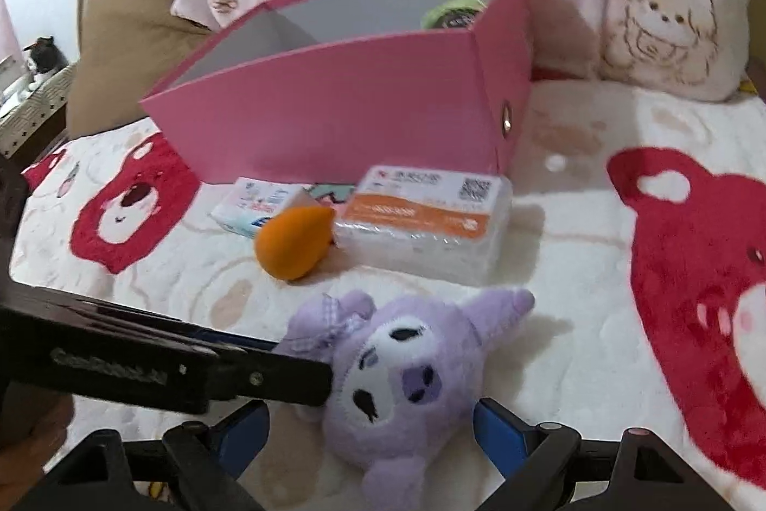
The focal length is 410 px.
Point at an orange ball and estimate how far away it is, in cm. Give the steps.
Pixel: (292, 243)
Edges: (265, 270), (328, 207)
Span in pixels = √((328 − 265)² + (270 − 207)²) = 89 px
Physical span ≈ 5.3 cm
Depth = focal length × physical span / span in pixels = 410 × 5.3 / 89 = 24.4 cm
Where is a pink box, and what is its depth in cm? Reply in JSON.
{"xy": [325, 84], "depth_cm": 20.4}
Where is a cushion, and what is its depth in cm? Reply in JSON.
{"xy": [132, 42], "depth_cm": 47.2}
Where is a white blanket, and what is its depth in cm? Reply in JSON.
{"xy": [581, 366], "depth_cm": 15.9}
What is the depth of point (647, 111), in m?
0.233
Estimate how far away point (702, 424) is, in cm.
12.6
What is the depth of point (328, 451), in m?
0.173
